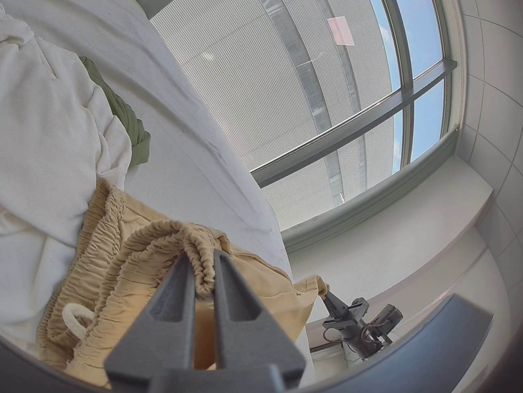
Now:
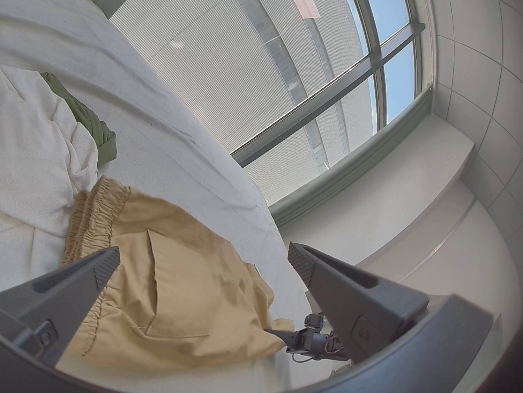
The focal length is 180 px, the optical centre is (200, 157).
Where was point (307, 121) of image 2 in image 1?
[330, 150]
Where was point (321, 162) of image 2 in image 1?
[336, 192]
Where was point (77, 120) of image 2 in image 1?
[113, 112]
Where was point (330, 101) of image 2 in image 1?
[357, 133]
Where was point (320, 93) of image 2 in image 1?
[347, 123]
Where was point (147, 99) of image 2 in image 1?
[180, 104]
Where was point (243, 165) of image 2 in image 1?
[260, 186]
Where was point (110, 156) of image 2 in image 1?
[142, 158]
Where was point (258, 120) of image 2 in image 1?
[283, 142]
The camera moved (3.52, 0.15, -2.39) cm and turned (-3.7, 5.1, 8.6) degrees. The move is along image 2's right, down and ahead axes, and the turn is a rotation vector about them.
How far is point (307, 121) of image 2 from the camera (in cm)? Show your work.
Match in image 1: (330, 150)
Lens distortion: too large to triangulate
Estimated depth ≈ 127.9 cm
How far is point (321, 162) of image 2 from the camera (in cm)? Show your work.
Match in image 1: (336, 192)
Lens distortion: too large to triangulate
Estimated depth ≈ 158.4 cm
